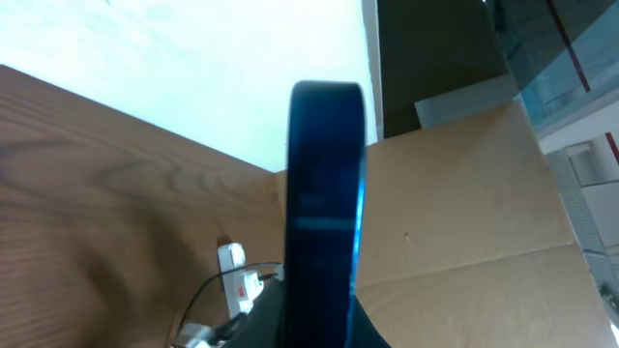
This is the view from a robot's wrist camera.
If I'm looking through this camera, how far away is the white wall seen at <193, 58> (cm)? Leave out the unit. 36.9
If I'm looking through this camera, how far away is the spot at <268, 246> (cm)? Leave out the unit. 83.5
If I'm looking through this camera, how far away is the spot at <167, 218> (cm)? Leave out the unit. 47.7
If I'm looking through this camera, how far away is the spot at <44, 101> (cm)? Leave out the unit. 33.4
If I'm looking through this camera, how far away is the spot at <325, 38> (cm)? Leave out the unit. 39.4
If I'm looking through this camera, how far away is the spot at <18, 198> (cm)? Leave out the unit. 28.6
